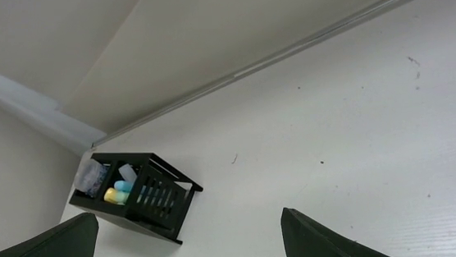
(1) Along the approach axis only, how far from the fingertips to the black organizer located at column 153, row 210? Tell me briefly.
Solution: 20.7 cm or so.
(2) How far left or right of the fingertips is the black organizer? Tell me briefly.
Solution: About 6.7 cm to the left.
